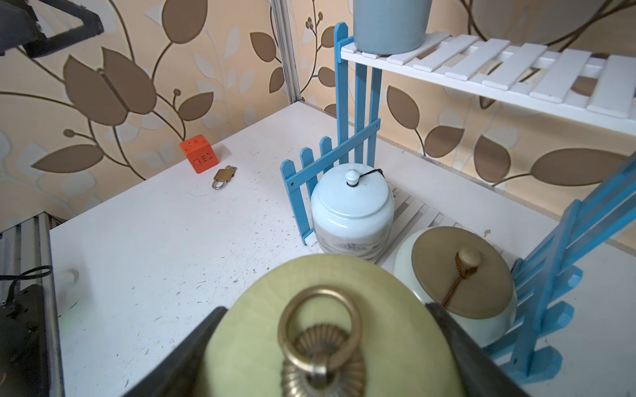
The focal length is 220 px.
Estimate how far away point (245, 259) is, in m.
0.41
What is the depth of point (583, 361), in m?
0.28
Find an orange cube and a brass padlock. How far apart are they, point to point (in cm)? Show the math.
Orange cube: at (199, 152), depth ≈ 55.3 cm
Brass padlock: at (222, 176), depth ≈ 55.6 cm
Gap in the image plane ≈ 7.9 cm
Depth gap = 55.6 - 55.3 = 0.3 cm
Total distance = √(gap in the image plane² + depth gap²) = √(7.9² + 0.3²) = 7.9 cm
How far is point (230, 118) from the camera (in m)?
0.74
